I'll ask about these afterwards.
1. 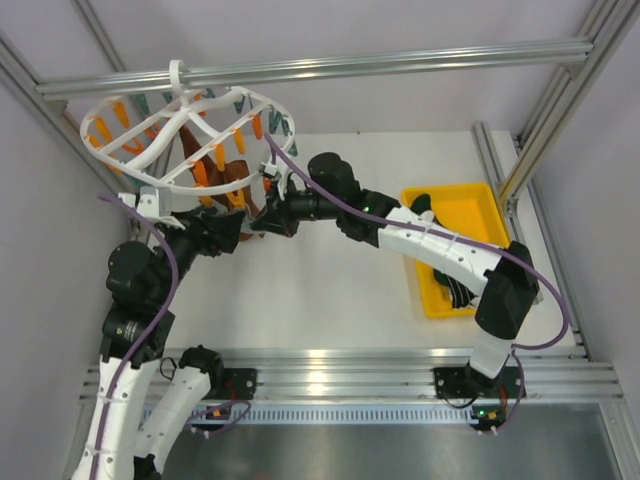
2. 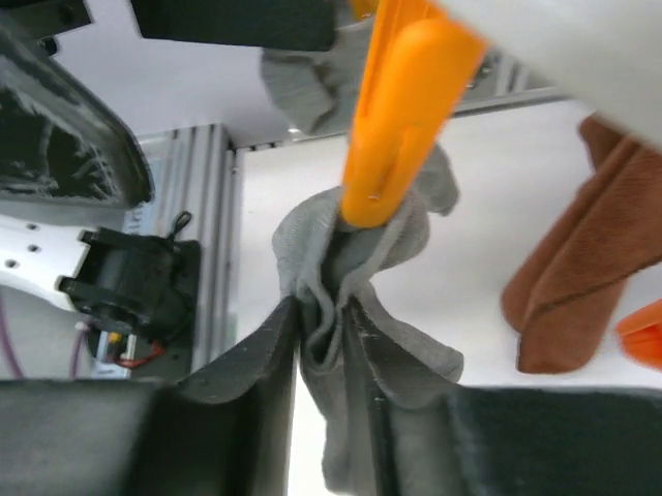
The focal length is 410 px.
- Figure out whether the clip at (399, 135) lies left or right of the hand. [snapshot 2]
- Right
